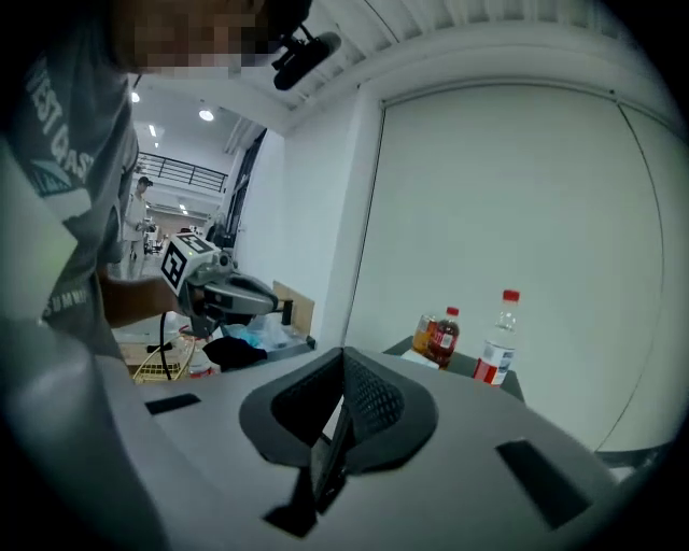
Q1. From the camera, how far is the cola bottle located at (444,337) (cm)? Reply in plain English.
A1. The cola bottle located at (444,337) is at a depth of 32.8 centimetres.

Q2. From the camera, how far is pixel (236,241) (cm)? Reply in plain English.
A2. Pixel (236,241) is at a depth of 222.8 centimetres.

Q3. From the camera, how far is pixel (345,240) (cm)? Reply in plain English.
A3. Pixel (345,240) is at a depth of 89.2 centimetres.

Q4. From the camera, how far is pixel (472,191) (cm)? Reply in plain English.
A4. Pixel (472,191) is at a depth of 60.6 centimetres.

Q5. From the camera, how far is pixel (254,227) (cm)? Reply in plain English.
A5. Pixel (254,227) is at a depth of 172.3 centimetres.

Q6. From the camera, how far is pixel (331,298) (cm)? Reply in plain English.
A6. Pixel (331,298) is at a depth of 89.6 centimetres.

